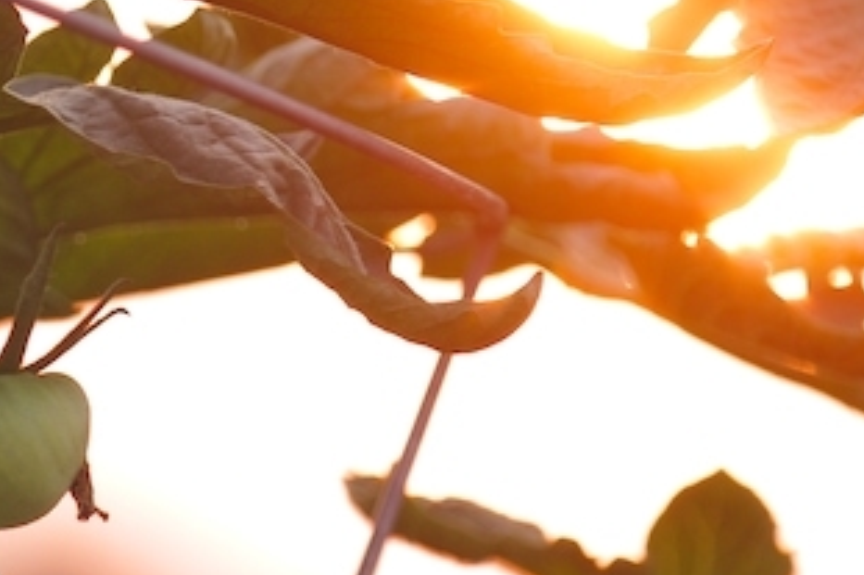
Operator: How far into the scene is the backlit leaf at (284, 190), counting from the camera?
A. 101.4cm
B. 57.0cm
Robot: B
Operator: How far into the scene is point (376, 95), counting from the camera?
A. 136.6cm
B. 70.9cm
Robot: B
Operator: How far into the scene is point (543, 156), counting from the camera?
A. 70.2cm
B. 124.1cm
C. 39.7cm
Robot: A
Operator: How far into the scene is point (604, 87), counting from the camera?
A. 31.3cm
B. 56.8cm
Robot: B
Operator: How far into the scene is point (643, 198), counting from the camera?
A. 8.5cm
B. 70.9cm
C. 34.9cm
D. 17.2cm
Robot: B
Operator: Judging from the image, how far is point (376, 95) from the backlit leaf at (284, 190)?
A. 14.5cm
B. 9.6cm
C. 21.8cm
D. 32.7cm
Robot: A
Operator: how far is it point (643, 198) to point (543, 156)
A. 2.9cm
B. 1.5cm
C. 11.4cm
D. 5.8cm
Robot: A
